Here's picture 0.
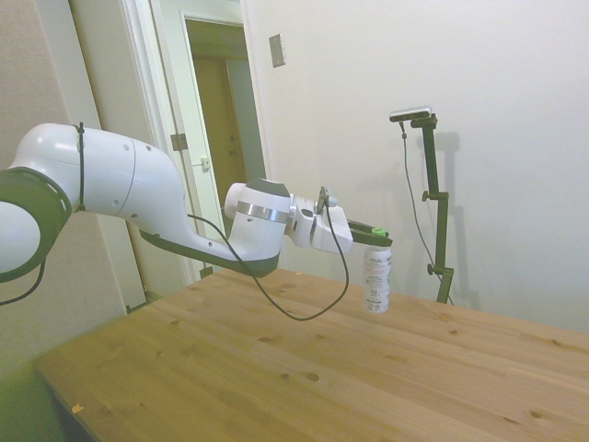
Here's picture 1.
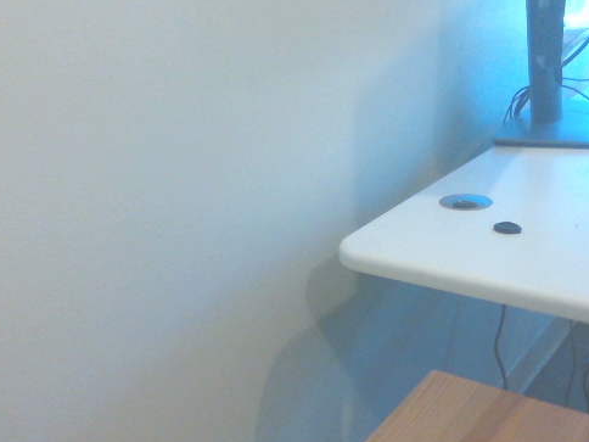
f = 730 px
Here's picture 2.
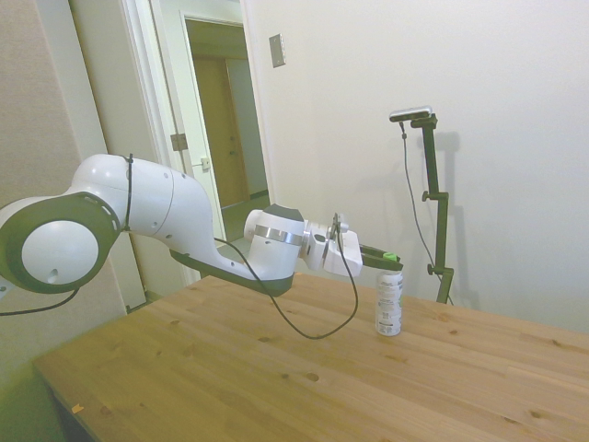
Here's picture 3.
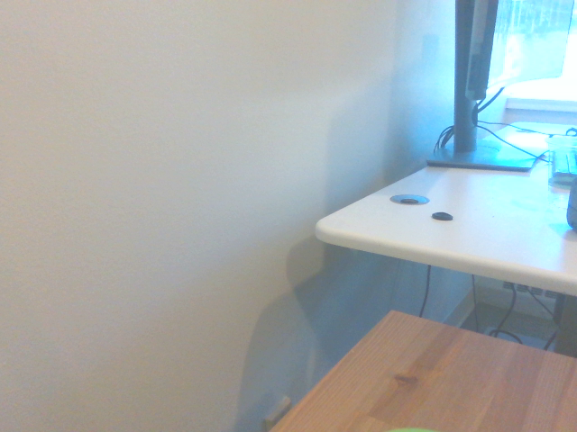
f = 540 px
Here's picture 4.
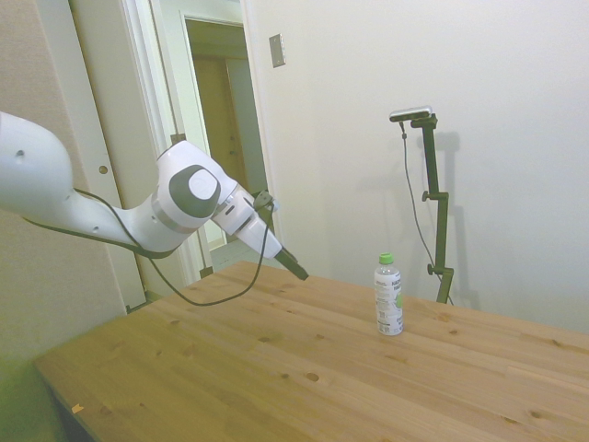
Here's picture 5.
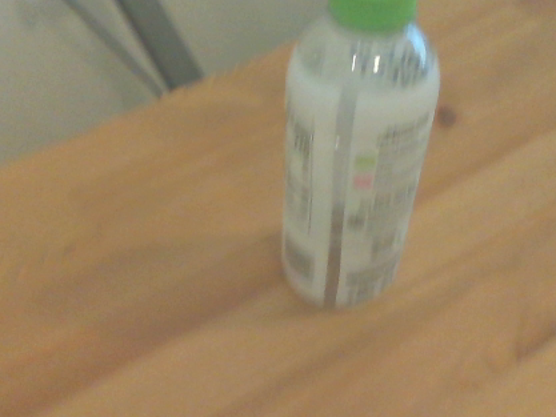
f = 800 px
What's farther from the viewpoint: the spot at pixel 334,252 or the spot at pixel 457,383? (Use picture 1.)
The spot at pixel 334,252
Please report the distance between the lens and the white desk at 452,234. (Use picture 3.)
0.775 m
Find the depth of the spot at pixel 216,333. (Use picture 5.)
0.408 m
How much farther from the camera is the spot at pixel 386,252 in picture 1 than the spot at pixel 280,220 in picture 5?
0.376 m
